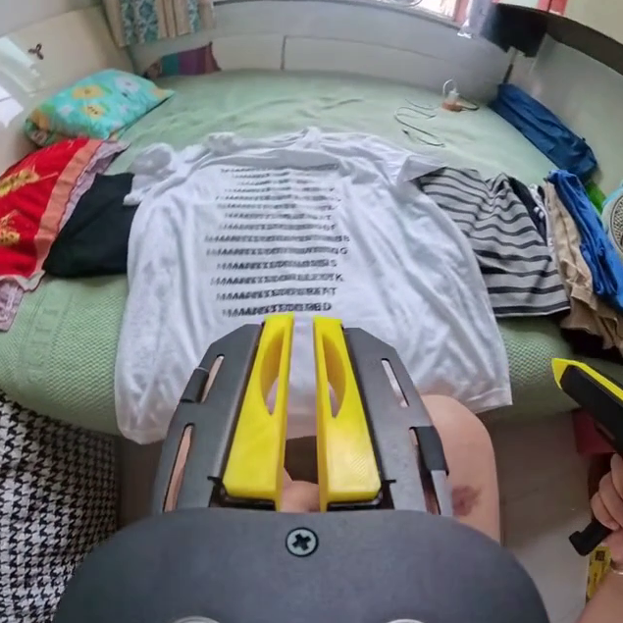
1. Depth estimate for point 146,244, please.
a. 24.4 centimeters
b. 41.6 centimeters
b.
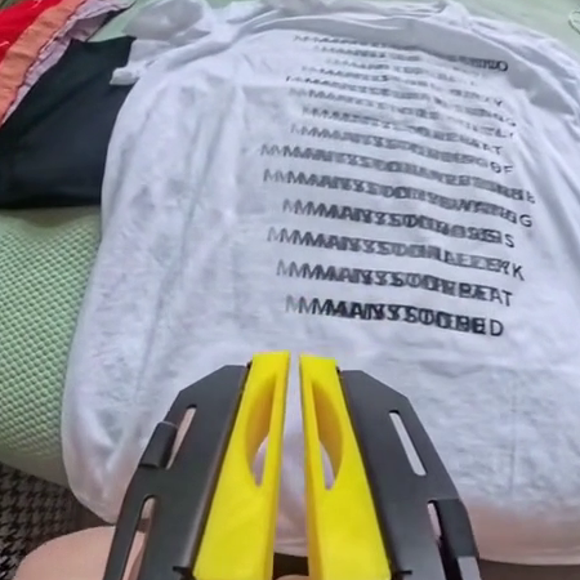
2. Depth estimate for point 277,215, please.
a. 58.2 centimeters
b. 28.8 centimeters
b.
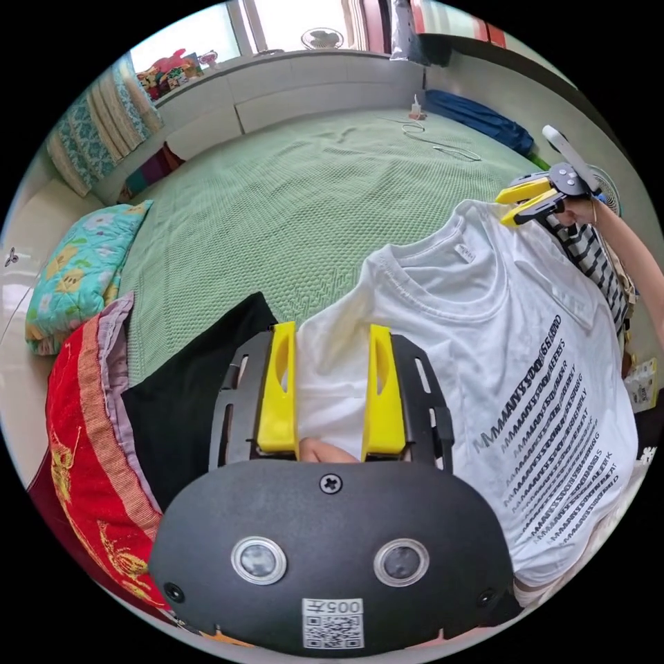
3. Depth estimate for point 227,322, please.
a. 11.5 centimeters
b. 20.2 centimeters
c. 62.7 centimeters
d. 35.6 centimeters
b.
